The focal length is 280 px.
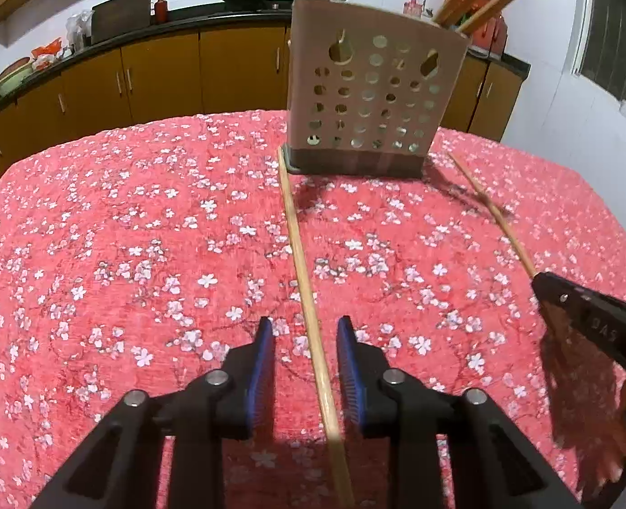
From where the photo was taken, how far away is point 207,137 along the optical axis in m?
0.263

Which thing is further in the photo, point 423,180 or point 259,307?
point 423,180

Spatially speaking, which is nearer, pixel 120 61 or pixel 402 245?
pixel 402 245

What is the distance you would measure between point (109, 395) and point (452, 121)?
6.140 ft

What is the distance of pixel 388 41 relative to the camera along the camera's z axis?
5.67 inches

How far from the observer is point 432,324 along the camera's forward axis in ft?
0.481

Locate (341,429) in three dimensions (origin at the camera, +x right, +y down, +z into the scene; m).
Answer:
(0.013, 0.079, 0.107)

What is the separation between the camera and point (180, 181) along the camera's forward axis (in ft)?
0.693

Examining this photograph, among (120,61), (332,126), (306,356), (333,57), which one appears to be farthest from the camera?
(120,61)

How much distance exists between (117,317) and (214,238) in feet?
0.264

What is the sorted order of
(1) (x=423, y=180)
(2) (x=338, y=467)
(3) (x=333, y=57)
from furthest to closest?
(1) (x=423, y=180) → (3) (x=333, y=57) → (2) (x=338, y=467)

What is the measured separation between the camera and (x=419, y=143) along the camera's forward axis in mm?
220

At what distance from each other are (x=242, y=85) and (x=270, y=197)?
1.208 metres

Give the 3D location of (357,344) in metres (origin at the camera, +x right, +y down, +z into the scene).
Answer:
(0.017, 0.033, 0.098)

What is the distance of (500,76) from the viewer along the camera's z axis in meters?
1.169

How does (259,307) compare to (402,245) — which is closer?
(259,307)

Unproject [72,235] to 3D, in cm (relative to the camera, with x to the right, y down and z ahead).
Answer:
(-19.3, -1.6, 16.0)

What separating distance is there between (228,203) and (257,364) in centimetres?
14.1

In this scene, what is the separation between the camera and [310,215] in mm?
196

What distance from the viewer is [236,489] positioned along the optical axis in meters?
0.083

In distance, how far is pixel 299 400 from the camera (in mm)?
114

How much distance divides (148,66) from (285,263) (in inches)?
52.78

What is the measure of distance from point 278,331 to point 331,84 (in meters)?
0.167
